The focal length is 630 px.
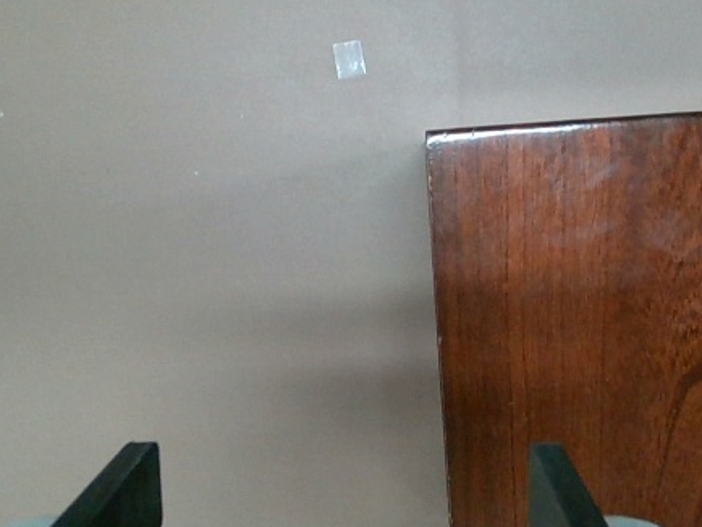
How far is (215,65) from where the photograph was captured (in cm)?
53.8

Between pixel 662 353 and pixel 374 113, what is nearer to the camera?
pixel 662 353

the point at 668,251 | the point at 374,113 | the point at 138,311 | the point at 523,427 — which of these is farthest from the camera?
the point at 138,311

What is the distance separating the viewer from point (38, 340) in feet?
1.951

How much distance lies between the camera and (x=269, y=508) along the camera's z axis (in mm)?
597

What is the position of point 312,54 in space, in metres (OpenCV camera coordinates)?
(-0.032, -0.179, 0.528)

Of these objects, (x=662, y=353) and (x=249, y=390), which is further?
(x=249, y=390)

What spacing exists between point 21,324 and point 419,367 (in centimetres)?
36.6

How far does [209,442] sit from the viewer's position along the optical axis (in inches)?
23.33

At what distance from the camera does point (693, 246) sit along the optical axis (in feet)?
1.057

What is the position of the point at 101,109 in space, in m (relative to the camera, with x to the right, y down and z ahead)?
(-0.220, -0.137, 0.555)

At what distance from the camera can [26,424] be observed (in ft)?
1.997

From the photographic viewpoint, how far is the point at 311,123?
0.538m

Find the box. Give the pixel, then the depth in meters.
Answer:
(670, 343), 0.331 meters

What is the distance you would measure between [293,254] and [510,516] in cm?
28.8

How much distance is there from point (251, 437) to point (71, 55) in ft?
1.233

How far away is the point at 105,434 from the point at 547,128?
0.489 metres

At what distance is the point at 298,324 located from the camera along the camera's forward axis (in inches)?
22.31
